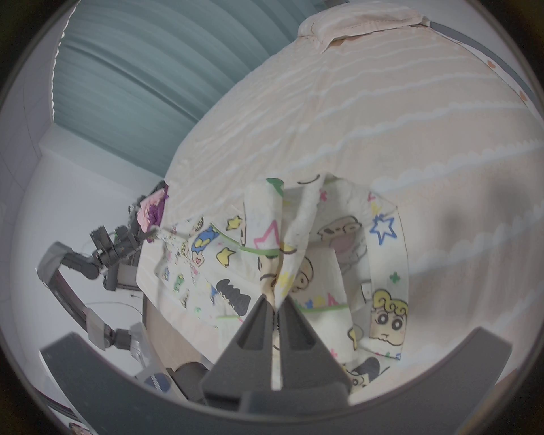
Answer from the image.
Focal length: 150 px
**Check: point (407, 215) nearer than 18 centimetres to camera? (Y/N)**
Y

**Not the pixel distance, the real one: how far is point (347, 94) from point (166, 108)? A rough figure will do.**
~191 centimetres

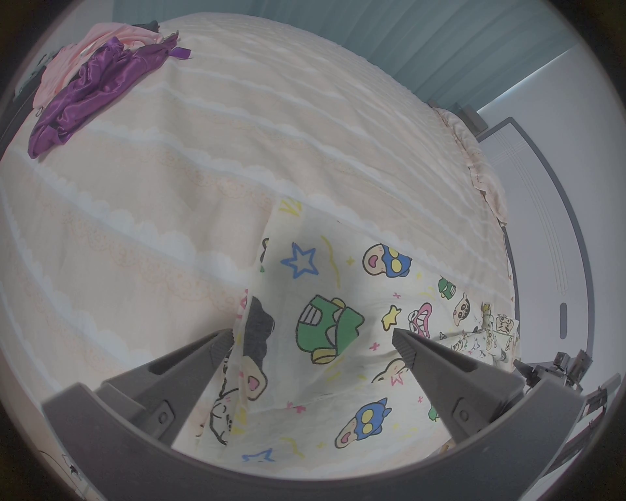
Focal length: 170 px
**Check: point (251, 280) nearer than 5 centimetres to camera? (Y/N)**
N

**Not the pixel distance, the real one: how far is point (358, 271) from point (313, 340)? A rough figure will do.**
~7 centimetres

